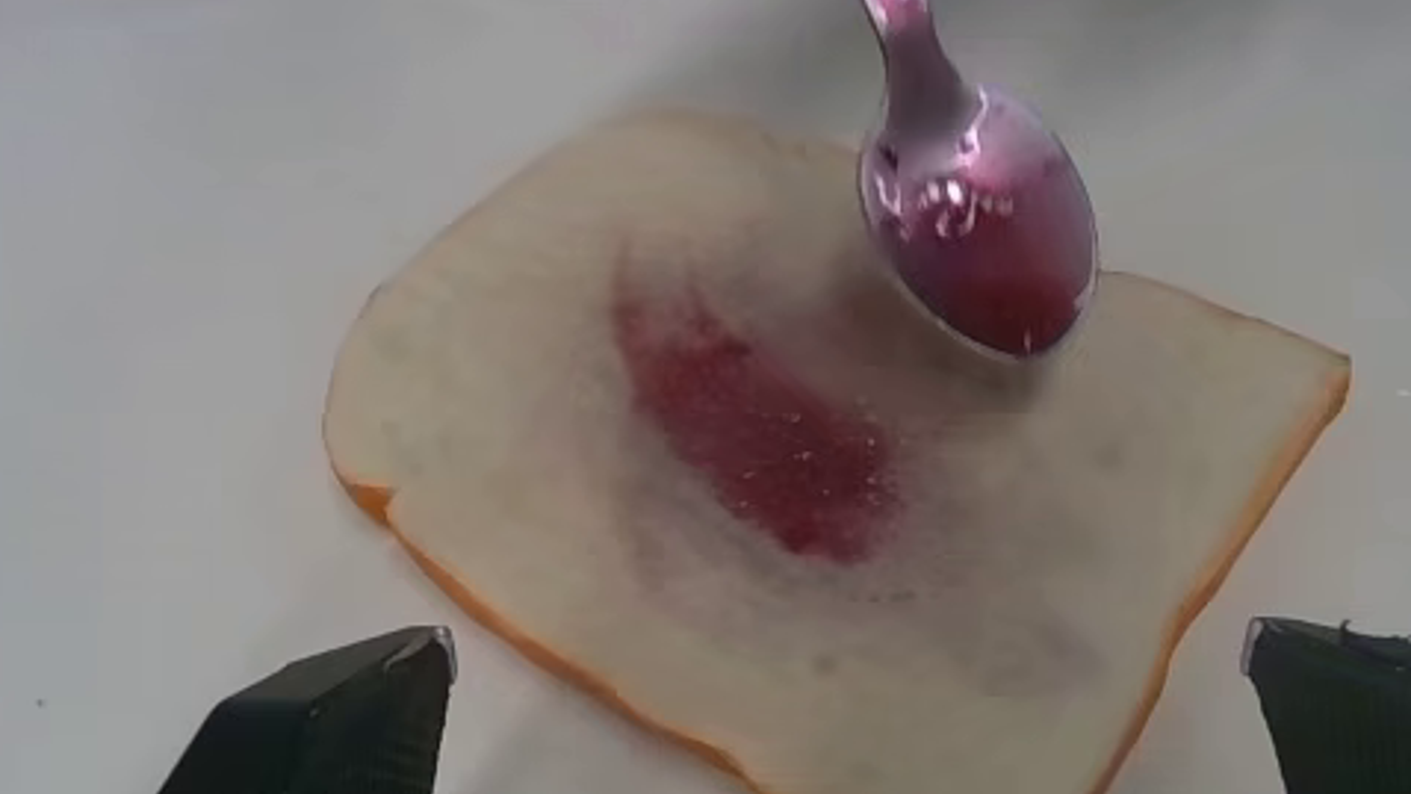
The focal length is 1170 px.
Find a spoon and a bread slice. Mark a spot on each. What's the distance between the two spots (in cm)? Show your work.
Spoon: pixel (978, 208), depth ≈ 15.6 cm
Bread slice: pixel (872, 562), depth ≈ 15.8 cm
Offset in the image plane ≈ 4.9 cm
Depth offset = 15.8 - 15.6 = 0.2 cm
Straight-line distance = √(offset in the image plane² + depth offset²) = √(4.9² + 0.2²) = 4.9 cm
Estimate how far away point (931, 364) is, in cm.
17.5
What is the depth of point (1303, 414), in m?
0.168
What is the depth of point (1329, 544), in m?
0.163
